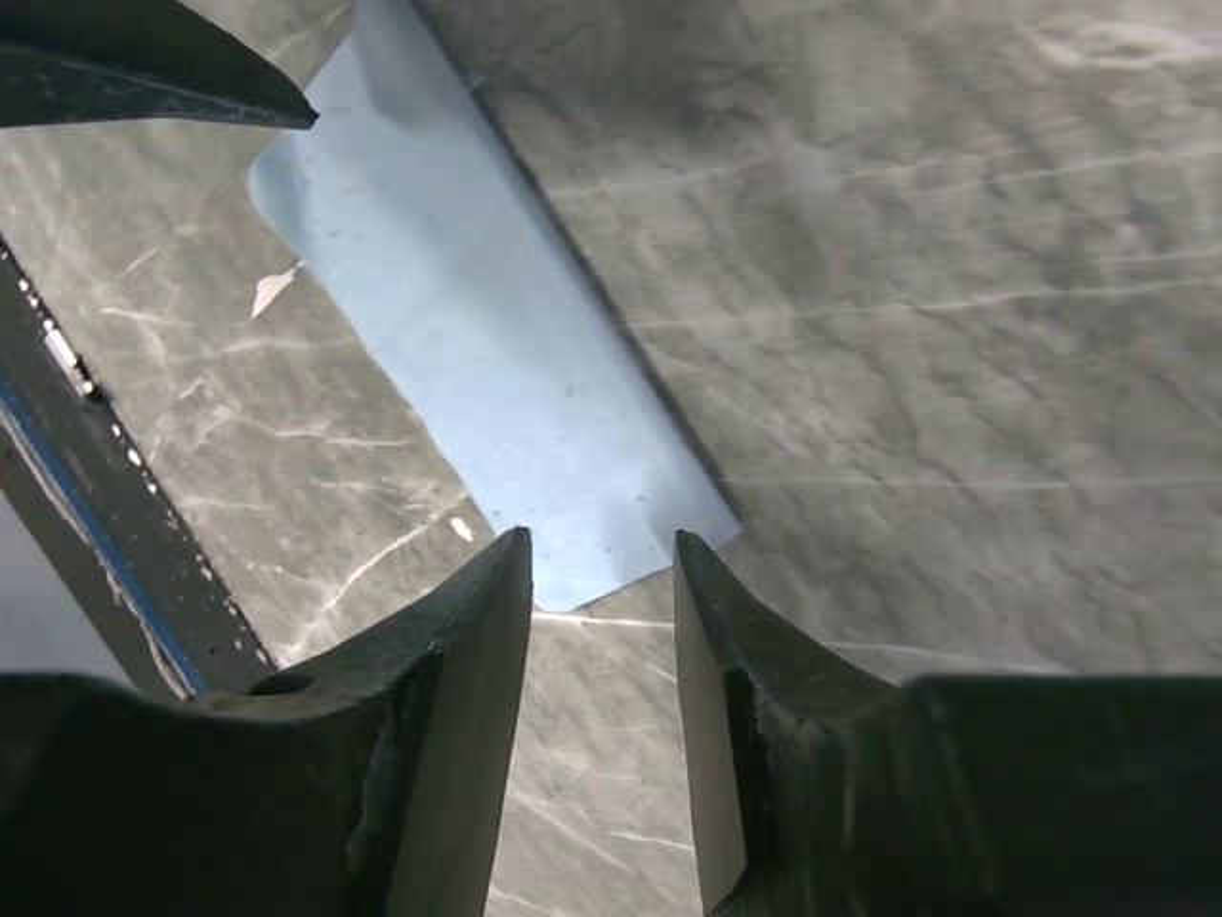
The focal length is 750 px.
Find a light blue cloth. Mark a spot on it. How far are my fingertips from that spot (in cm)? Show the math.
Where the fingertips would meet: pixel (598, 547), depth ≈ 14.9 cm
Light blue cloth: pixel (401, 199), depth ≈ 17.9 cm
Ahead = object depth - fingertip depth = 17.9 - 14.9 = 3.0 cm
Right of the fingertips ≈ -4.8 cm
Down from the fingertips ≈ -7.9 cm
Distance = √(ahead² + right² + down²) = √(3.0² + (-4.8)² + (-7.9)²) = 9.7 cm
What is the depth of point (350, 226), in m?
0.19
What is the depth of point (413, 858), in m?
0.07
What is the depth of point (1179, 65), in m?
0.10
